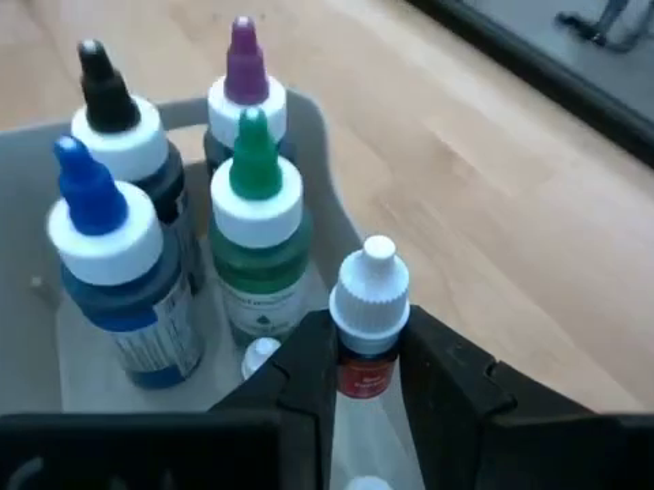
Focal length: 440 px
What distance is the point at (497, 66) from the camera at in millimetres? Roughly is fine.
369
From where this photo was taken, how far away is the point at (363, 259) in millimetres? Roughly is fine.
87
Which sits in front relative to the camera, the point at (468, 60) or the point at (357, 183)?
point at (357, 183)
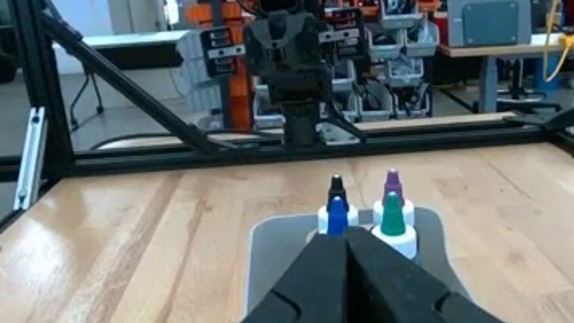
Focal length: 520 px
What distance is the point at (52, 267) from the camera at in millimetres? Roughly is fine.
511
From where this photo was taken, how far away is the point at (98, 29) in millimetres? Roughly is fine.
4808
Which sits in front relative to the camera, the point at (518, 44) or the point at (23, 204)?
point at (23, 204)
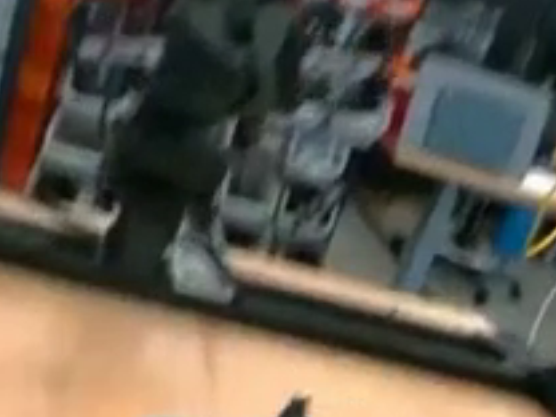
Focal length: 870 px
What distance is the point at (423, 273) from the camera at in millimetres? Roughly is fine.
2742
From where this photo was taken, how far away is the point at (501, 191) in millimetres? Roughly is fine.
2278
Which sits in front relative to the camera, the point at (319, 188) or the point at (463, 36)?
point at (319, 188)
